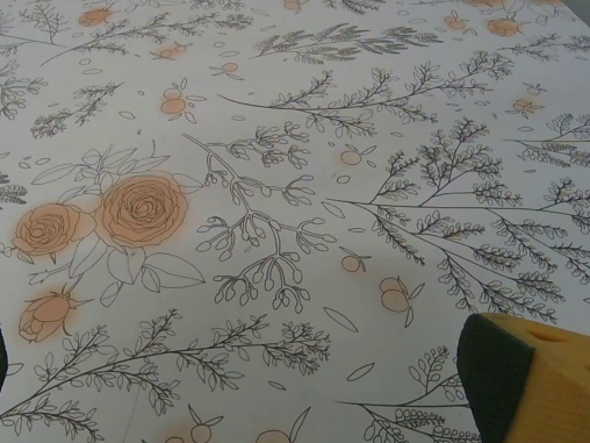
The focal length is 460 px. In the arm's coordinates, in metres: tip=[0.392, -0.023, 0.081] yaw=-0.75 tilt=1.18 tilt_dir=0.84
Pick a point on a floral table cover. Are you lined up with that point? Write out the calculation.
Floral table cover: pixel (231, 169)
Where the gripper would land, going straight down: (244, 421)
Offset right in the image ≈ -0.003 m
Offset up in the image ≈ 0.104 m
Image right, in the arm's axes = (cos(yaw), sin(yaw)) = (cos(-0.75), sin(-0.75)) = (0.732, -0.682)
Image up, in the arm's axes = (-sin(yaw), cos(yaw)) = (0.682, 0.732)
Move = offset right × image right + offset up × image up = -0.003 × (0.732, -0.682) + 0.104 × (0.682, 0.732) = (0.069, 0.078) m
New position = tip + move = (0.392, -0.023) + (0.069, 0.078) = (0.461, 0.055) m
Length of the move = √(0.069² + 0.078²) = 0.104 m
Lined up (within 0.02 m)? 0.104 ≥ 0.02, so no
